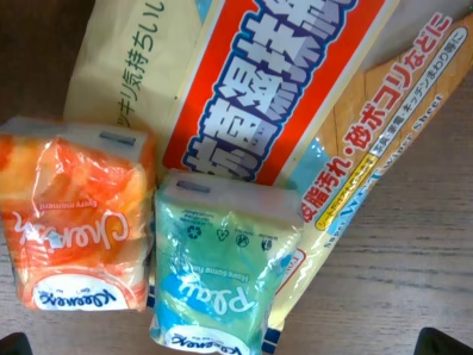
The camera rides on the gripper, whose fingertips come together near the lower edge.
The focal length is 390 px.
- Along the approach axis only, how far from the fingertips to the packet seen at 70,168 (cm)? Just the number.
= 5.2
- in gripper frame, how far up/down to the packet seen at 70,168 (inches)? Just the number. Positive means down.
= -1.2
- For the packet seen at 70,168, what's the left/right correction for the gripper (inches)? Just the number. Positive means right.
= -2.0
